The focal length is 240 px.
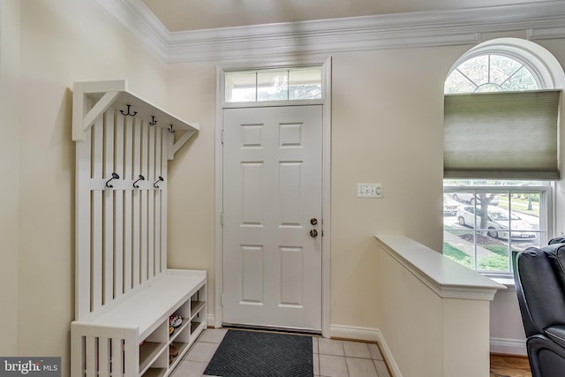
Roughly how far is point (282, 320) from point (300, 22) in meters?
2.56

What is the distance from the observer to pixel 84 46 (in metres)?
1.45

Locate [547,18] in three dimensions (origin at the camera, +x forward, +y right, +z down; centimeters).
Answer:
(186, 204, -130)

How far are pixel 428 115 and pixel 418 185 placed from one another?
59 cm

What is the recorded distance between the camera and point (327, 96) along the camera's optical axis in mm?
2090

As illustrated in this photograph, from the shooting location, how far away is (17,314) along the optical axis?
1.11 m

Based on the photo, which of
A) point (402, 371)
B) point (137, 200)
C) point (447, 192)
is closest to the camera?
point (402, 371)

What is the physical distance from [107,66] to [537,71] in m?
3.36

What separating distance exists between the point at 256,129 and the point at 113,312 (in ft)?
5.50

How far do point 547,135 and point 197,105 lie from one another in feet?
9.76

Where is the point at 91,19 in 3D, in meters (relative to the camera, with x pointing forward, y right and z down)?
(1.51, -1.19, -1.05)

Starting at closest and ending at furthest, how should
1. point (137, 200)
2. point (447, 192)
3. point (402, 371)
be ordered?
point (402, 371) < point (137, 200) < point (447, 192)

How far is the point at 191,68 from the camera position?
7.44ft

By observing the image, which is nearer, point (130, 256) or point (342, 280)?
point (130, 256)

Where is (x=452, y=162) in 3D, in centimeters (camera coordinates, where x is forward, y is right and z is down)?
(206, 144, -22)

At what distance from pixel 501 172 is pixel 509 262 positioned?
2.53 feet

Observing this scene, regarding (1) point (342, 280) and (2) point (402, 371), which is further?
(1) point (342, 280)

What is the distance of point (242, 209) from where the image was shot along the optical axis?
2.21 meters

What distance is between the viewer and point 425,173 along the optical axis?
2012 millimetres

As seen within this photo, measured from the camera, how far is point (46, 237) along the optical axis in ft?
4.04

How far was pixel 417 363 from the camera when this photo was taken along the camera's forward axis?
4.26ft

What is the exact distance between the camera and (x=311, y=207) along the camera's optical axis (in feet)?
6.97

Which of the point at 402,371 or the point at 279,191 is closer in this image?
the point at 402,371
